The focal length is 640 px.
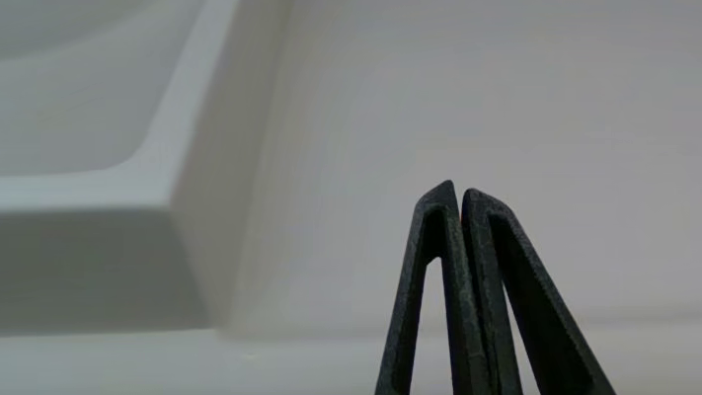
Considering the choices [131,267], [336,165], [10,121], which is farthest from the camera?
[10,121]

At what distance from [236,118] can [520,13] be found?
19.8 centimetres

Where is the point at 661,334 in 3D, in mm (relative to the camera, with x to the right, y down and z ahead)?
(98, 43, 189)

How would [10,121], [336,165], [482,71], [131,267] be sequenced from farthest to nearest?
[10,121], [482,71], [336,165], [131,267]

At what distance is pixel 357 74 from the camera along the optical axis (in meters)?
0.33

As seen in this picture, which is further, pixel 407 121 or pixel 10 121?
pixel 10 121

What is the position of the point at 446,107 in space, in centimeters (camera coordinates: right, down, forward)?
(4.6, -4.3, 30.4)

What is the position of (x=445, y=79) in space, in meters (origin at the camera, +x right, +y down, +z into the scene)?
(0.049, -0.059, 0.321)

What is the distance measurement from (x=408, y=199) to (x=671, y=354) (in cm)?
11.5

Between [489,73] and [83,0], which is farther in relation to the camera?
[83,0]

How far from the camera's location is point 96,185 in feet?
0.61

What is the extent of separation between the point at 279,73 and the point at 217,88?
0.10m

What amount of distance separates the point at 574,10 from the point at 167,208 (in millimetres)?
285

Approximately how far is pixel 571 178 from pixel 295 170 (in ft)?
0.38

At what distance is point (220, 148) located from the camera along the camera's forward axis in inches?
9.23

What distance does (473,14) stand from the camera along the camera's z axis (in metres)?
0.37

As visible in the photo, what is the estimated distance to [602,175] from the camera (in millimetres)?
260

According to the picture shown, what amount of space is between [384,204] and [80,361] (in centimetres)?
12.1

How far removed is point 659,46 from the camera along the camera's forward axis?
0.33 metres

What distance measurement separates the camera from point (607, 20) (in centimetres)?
35.8

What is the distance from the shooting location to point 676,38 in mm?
338

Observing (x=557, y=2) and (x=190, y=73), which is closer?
(x=190, y=73)

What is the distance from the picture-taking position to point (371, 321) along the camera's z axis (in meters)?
0.21
